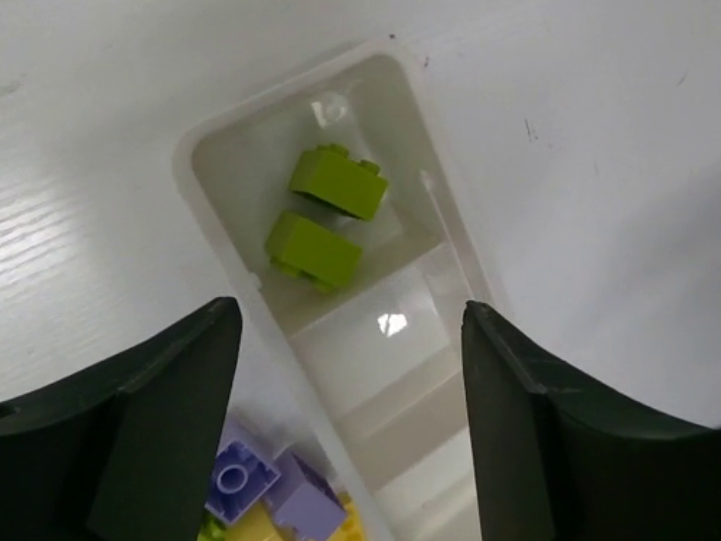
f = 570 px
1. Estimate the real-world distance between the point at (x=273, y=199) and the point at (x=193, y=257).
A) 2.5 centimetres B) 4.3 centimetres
B)
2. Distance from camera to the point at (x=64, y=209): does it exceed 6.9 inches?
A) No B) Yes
B)
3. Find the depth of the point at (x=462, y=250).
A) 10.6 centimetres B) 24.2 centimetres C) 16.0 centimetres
B)
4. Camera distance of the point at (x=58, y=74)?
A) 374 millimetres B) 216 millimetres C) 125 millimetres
B)
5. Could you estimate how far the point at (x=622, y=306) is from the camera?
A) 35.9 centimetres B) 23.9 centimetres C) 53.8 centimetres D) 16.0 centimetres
A)
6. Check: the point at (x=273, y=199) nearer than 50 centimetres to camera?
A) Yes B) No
A)
